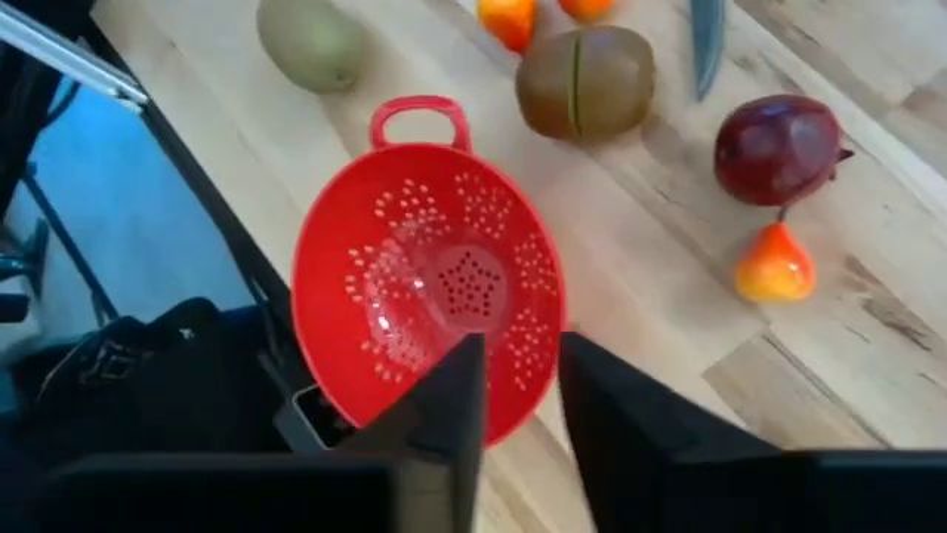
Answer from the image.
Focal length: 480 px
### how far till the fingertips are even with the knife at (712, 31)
15.9 cm

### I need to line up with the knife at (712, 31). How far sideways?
right: 9.8 cm

